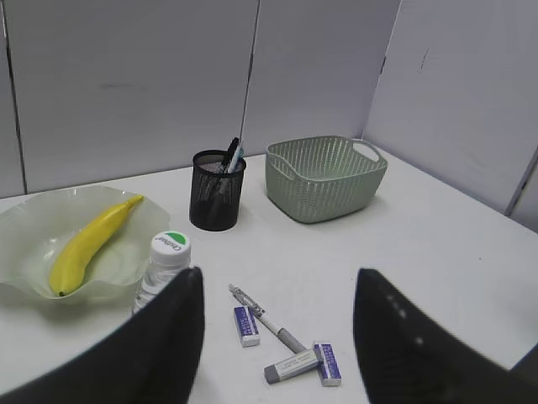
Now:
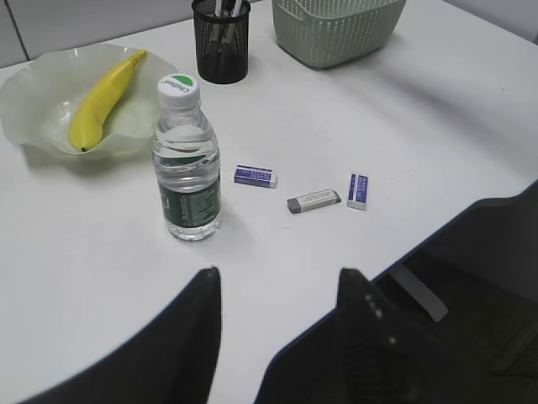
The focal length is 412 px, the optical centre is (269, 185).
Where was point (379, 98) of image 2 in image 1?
[362, 257]
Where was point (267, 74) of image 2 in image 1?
[256, 224]
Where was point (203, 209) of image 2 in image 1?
hidden
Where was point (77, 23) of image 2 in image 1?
[82, 165]
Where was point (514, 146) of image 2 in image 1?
[496, 317]
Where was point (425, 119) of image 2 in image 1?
[408, 282]
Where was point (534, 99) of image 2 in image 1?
[510, 270]
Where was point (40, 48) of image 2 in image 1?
[40, 184]
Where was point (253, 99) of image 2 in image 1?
[240, 248]
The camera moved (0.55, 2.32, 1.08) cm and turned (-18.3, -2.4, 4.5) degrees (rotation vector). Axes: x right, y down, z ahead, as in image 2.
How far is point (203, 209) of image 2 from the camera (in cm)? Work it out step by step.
Same point in image 1: hidden, so can't triangulate
Estimated depth: about 39.4 cm
